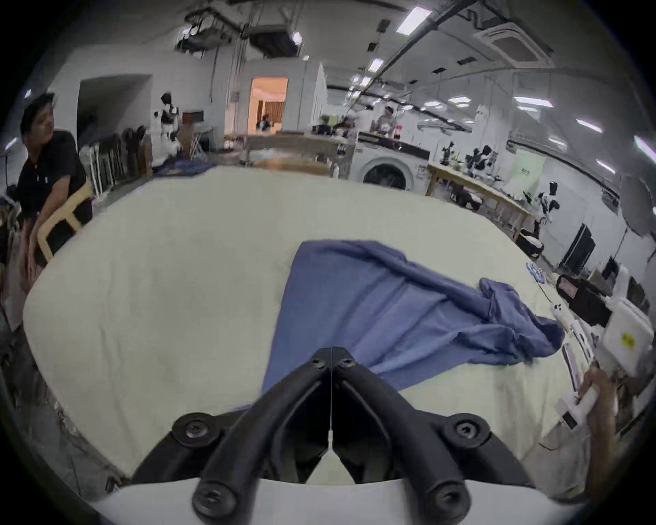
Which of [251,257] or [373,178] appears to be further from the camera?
[373,178]

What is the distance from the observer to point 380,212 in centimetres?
63.6

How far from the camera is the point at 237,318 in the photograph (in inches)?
9.36

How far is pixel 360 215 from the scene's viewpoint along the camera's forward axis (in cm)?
57.9

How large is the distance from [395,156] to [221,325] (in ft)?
4.773

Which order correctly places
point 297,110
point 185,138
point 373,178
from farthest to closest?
point 297,110, point 185,138, point 373,178

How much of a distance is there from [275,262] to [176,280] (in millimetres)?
181

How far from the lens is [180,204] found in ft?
1.524

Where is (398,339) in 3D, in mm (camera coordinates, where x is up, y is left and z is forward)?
(-107, -99, 248)

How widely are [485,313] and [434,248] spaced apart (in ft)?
0.796

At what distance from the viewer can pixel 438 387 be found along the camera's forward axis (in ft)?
0.644

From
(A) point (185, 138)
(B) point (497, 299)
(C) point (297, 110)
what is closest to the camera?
(B) point (497, 299)

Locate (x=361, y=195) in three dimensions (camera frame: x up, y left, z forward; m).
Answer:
(0.273, -0.134, 0.752)

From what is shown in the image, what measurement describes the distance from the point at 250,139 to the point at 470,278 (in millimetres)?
1582

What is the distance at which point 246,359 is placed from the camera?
7.81 inches

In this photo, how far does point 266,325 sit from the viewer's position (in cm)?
24.0

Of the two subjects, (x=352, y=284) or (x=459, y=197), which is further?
(x=459, y=197)

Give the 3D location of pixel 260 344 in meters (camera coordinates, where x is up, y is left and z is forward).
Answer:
(-0.100, 0.084, 0.218)

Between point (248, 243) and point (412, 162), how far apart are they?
4.508ft

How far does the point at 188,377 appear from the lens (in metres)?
0.160

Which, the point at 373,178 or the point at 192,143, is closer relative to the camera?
the point at 373,178

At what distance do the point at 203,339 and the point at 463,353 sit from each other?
14.82 inches

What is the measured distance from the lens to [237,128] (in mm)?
4707
